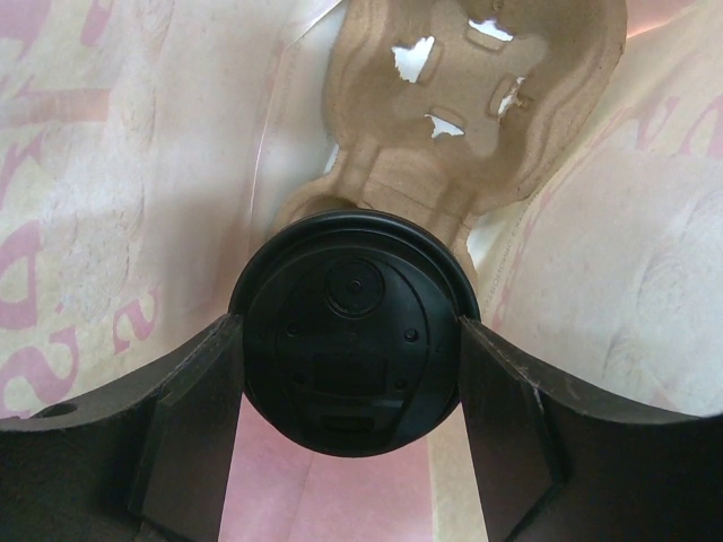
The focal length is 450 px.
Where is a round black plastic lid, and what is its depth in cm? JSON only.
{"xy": [353, 299], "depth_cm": 14.1}
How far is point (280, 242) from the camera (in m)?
0.143
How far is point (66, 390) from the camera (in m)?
0.147
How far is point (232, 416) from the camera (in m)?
0.127
